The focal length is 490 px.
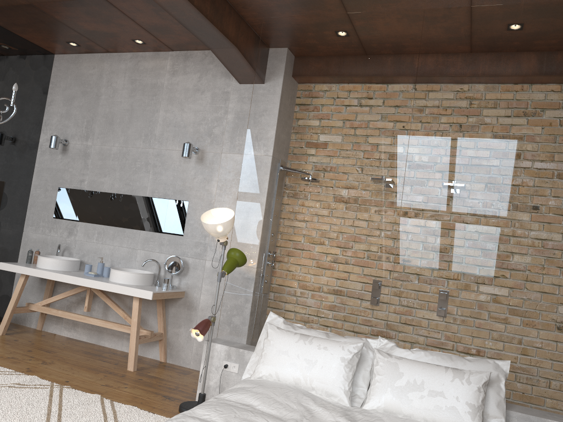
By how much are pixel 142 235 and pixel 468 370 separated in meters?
3.60

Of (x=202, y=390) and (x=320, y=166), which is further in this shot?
(x=320, y=166)

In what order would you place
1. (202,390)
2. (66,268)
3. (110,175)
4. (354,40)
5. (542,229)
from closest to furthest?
(542,229) < (202,390) < (354,40) < (66,268) < (110,175)

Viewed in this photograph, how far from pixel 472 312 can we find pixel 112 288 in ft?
10.6

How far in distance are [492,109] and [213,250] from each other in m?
2.90

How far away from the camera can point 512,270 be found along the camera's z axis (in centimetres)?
342

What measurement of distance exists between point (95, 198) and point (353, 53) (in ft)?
11.1

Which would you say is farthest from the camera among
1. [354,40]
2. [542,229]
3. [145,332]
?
[145,332]

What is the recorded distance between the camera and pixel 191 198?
518 cm

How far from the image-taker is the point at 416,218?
3.70 m

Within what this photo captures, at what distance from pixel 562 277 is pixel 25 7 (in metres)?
5.37

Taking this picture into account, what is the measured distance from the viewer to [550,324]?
10.8 feet

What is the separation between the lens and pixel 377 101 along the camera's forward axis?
392 centimetres

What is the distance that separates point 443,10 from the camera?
12.5ft

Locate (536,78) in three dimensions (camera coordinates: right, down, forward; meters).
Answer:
(1.84, -0.96, 3.51)

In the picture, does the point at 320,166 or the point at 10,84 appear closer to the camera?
the point at 320,166

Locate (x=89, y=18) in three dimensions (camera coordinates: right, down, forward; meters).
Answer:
(-1.94, -1.95, 4.94)

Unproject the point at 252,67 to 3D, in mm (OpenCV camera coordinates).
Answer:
(-281, -1399, 4743)

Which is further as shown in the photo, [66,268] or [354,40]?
[66,268]

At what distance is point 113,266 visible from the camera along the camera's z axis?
214 inches

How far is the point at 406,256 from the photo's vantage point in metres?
3.69

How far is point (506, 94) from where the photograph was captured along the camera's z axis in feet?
11.7

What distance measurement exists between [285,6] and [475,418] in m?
3.41
